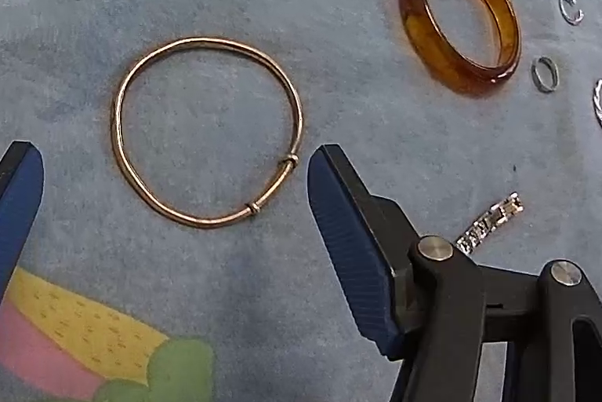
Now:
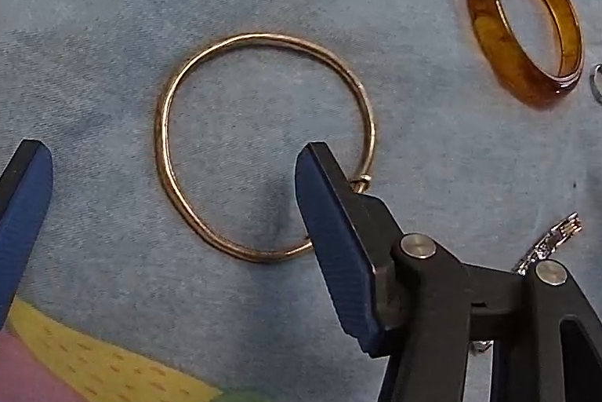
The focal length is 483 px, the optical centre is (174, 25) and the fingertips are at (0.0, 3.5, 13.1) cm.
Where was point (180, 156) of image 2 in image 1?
[131, 139]
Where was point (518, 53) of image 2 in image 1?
[446, 48]
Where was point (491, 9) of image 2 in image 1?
[419, 9]
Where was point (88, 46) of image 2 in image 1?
[55, 49]
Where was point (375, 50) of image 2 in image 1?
[304, 49]
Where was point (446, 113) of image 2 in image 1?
[373, 102]
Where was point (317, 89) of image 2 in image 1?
[250, 83]
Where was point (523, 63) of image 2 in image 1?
[451, 56]
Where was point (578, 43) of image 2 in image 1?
[516, 36]
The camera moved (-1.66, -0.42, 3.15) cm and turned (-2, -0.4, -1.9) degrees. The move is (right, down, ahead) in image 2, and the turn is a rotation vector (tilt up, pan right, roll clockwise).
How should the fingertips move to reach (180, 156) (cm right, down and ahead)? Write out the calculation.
Same point in image 1: (131, 139)
Lens distortion: small
With the camera's turn undone = (131, 139) rotated by (2, 0.4, 1.9) degrees = (131, 120)
Parallax in x = 131 - 180 = -49 px
Pixels from centre = 131 - 174 = -43 px
Depth = (focal length * move right - pixels from centre * move ahead) / parallax = (483 * (-1.66) - (-43) * 3.15) / (-49) = (-801.78 - (-135.45)) / (-49) = -666.33 / (-49) = 13.6 cm
Right of the camera = (x - centre x) * depth / focal length = (180 - 174) * 13.6 / 483 = 0.2 cm
Down from the camera = (y - centre y) * depth / focal length = (156 - 25) * 13.6 / 483 = 3.7 cm
From the fingertips = (right, down, depth) - fingertips = (0.2, 3.7, 13.6) - (0.0, 3.5, 13.1) = (0.2, 0.2, 0.5) cm
Would closing now pinch that exact spot? yes
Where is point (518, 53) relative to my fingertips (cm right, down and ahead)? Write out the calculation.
Same point in image 1: (446, 48)
Lens distortion: too large to triangulate
Depth ≈ 15.8 cm
Right of the camera ≈ 13.8 cm
Down from the camera ≈ 1.1 cm
From the fingertips = (right, down, depth) - fingertips = (13.8, 1.1, 15.8) - (0.0, 3.5, 13.1) = (13.8, -2.4, 2.7) cm
Would closing now pinch that exact spot? no
